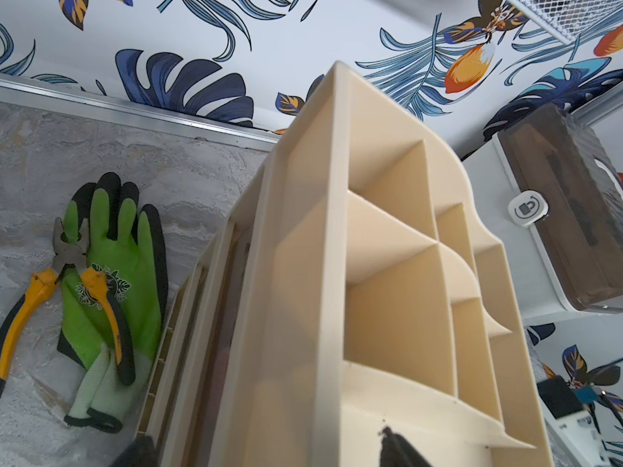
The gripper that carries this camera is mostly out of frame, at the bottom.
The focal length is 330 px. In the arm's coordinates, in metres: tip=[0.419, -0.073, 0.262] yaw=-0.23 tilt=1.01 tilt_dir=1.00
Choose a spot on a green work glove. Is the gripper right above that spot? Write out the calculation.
Green work glove: at (112, 275)
Spot straight below the gripper: (270, 454)
Offset right in the image: about -0.053 m
Offset up in the image: about 0.142 m
Image right, in the arm's axes = (cos(yaw), sin(yaw)) = (cos(-0.23), sin(-0.23)) = (0.974, -0.228)
Image up, in the arm's axes = (-sin(yaw), cos(yaw)) = (0.228, 0.974)
Move = offset right * image right + offset up * image up = -0.053 * (0.974, -0.228) + 0.142 * (0.228, 0.974) = (-0.019, 0.150) m
New position = tip + move = (0.419, -0.073) + (-0.019, 0.150) = (0.400, 0.077) m
Distance to move = sqrt((-0.019)^2 + 0.150^2) = 0.151 m
Lined up (within 0.02 m)? 0.151 >= 0.02, so no
